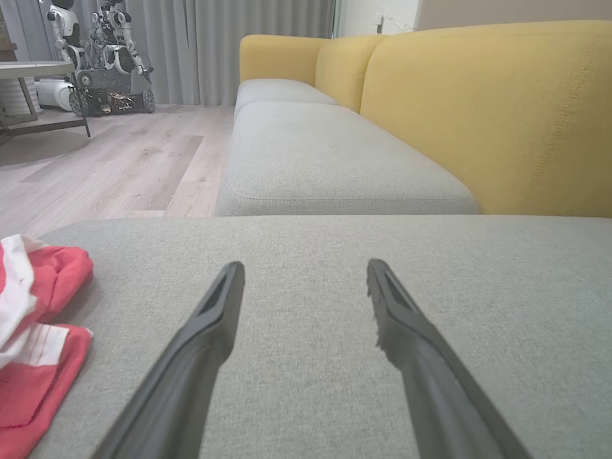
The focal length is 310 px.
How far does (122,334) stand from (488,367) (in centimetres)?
28.2

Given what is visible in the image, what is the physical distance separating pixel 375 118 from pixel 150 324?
1.32 metres

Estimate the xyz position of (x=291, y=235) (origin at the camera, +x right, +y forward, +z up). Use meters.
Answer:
(-0.019, 0.388, -0.008)

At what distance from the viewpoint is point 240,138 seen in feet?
3.07

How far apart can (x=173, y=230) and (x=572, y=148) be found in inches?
27.62

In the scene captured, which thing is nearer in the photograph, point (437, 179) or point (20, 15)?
point (437, 179)

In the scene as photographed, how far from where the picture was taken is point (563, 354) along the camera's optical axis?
238 millimetres

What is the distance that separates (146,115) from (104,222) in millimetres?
2889

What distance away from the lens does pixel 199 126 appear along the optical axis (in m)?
2.55

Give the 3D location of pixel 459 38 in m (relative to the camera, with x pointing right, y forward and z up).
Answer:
(0.418, 0.856, 0.522)

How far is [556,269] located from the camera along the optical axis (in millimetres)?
341

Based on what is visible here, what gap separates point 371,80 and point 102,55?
2.69m

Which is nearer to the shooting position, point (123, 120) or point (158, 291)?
point (158, 291)

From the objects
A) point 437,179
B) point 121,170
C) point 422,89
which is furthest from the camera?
point 121,170

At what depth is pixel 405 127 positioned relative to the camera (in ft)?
3.61

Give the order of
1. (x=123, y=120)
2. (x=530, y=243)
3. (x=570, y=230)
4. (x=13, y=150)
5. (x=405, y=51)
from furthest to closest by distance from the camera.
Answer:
(x=123, y=120) → (x=13, y=150) → (x=405, y=51) → (x=570, y=230) → (x=530, y=243)

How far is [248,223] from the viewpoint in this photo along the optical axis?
423mm

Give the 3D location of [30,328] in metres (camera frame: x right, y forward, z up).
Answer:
(-0.189, 0.202, -0.068)

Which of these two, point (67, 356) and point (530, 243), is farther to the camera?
point (530, 243)

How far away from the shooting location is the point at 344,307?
0.893 ft

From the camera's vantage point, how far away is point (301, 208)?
1.953 feet

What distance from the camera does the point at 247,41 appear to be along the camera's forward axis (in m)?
2.61

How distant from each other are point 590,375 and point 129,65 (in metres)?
3.57
